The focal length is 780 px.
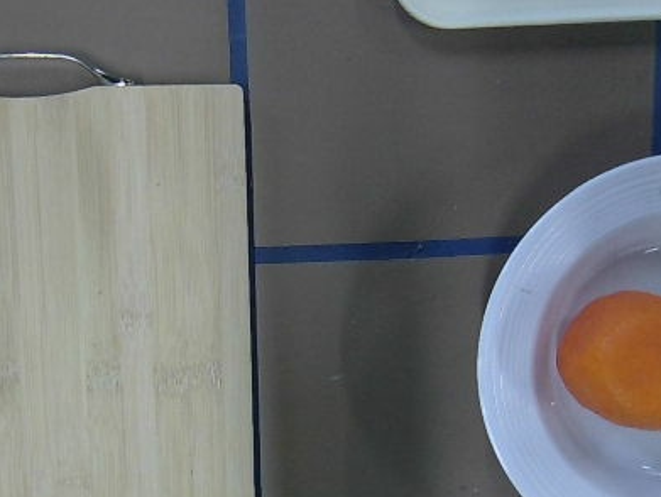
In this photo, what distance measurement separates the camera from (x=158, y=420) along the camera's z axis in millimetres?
437

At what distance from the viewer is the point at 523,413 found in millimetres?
446

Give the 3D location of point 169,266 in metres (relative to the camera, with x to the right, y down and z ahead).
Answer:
(-0.089, 0.010, 0.431)

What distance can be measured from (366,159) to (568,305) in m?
0.139

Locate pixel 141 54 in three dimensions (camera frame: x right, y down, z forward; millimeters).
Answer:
(-104, -106, 431)

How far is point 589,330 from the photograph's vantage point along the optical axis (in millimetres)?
433

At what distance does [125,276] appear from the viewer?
0.428m

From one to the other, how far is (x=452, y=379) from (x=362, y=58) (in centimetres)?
19.2

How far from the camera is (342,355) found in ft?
1.496

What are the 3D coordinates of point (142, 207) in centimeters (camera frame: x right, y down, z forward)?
(-10.3, -2.3, 42.7)

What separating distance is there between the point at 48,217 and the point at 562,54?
0.984ft

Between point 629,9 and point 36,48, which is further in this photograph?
point 629,9

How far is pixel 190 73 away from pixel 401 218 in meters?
0.144

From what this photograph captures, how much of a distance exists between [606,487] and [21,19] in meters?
0.427

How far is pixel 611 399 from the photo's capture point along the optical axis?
0.427m

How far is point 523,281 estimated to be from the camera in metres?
0.433

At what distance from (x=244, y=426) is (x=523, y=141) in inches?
8.99

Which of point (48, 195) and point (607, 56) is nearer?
point (48, 195)

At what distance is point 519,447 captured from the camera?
445mm

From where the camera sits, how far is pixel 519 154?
46.0 centimetres
